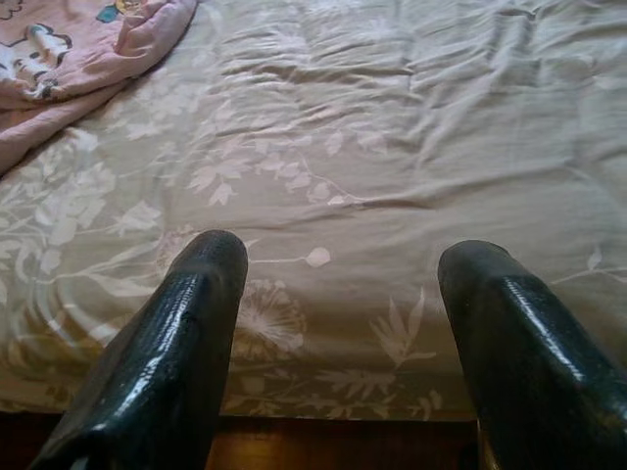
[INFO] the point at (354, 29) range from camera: 21 in
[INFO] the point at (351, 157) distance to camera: 16 in
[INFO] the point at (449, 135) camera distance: 16 in
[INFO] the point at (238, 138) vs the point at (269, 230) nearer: the point at (269, 230)
